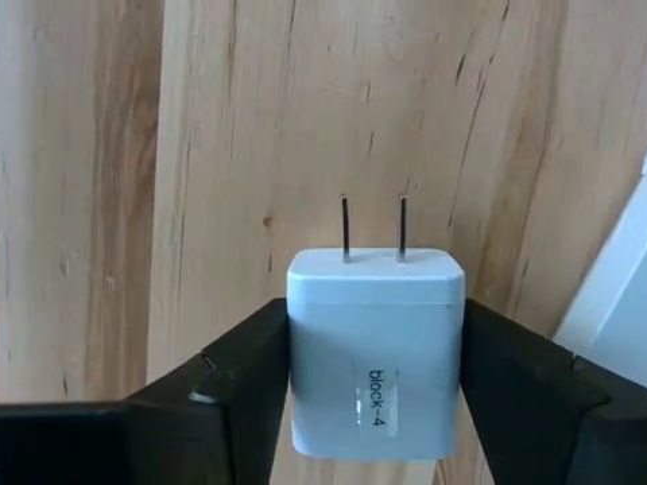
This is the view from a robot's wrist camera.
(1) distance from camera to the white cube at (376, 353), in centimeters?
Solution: 9 cm
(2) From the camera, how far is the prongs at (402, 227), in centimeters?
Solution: 11 cm
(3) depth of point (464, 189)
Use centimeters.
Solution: 11 cm
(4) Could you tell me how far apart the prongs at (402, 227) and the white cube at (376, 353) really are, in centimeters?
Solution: 3 cm
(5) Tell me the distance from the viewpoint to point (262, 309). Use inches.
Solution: 4 in
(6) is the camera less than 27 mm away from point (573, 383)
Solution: no
